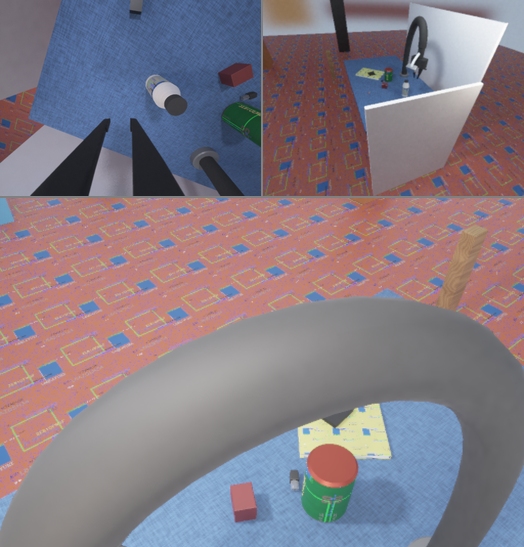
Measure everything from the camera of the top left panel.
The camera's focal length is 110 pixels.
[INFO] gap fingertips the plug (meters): 0.38
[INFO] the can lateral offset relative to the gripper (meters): right by 0.28
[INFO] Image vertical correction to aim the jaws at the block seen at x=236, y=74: up
